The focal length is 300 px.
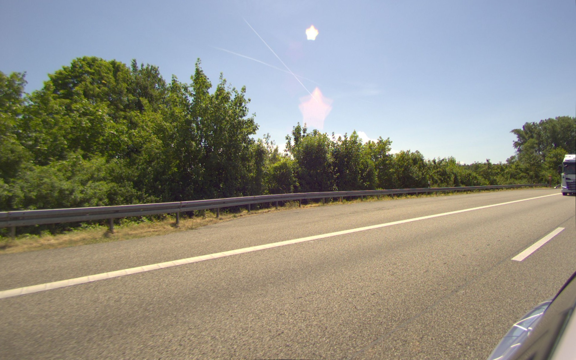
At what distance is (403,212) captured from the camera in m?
12.6

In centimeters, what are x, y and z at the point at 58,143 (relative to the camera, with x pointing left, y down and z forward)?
(948, -133, 1249)

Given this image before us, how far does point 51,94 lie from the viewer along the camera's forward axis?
1201 cm

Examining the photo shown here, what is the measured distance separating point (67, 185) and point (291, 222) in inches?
280

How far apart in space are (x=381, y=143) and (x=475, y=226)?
76.5ft

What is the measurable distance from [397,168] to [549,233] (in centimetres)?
2398

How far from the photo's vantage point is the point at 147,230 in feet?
27.2

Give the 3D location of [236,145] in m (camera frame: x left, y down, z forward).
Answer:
(2.31, -1.43, 14.36)

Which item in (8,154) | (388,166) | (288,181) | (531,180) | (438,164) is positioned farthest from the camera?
(531,180)

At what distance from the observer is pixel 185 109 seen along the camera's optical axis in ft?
47.7

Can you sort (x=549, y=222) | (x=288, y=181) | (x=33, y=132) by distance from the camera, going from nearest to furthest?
1. (x=549, y=222)
2. (x=33, y=132)
3. (x=288, y=181)

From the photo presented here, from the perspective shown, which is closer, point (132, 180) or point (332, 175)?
point (132, 180)

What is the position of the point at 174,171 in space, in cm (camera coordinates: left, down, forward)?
(567, -26, 1545)

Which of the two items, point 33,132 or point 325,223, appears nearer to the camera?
point 325,223

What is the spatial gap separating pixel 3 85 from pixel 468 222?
1737 centimetres

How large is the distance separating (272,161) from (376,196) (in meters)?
8.13

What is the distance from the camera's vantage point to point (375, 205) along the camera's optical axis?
52.3 feet

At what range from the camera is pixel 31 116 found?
1340cm

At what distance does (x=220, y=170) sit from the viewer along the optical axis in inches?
600

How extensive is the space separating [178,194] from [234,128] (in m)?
4.44

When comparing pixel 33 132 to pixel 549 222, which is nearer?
pixel 549 222

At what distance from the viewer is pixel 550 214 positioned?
12.0 m

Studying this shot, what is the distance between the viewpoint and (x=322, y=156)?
21788 mm
